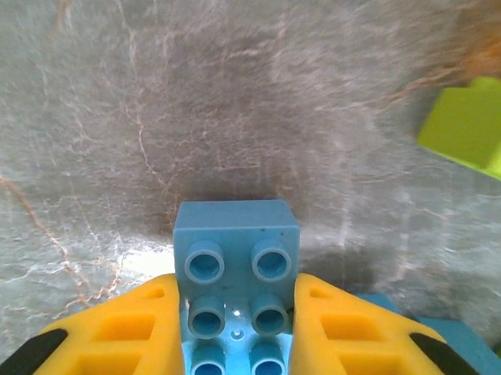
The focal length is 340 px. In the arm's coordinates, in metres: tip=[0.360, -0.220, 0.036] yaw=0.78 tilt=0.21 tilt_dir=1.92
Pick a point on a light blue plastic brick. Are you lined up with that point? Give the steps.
Light blue plastic brick: pixel (237, 247)
Going straight down, the gripper lands at: (236, 295)
Gap right in the image: about 0.000 m
Gap up in the image: about 0.017 m
Image right, in the arm's axes = (cos(yaw), sin(yaw)) = (cos(0.78), sin(0.78)) = (0.711, 0.703)
Image up, in the arm's axes = (-sin(yaw), cos(yaw)) = (-0.703, 0.711)
Move = gap right * image right + gap up * image up = 0.000 * (0.711, 0.703) + 0.017 * (-0.703, 0.711) = (-0.012, 0.012) m
Goal = tip + move = (0.360, -0.220) + (-0.012, 0.012) = (0.348, -0.208) m
Length of the move = sqrt((-0.012)^2 + 0.012^2) = 0.017 m
Lined up (within 0.02 m)? 0.017 < 0.02, so yes
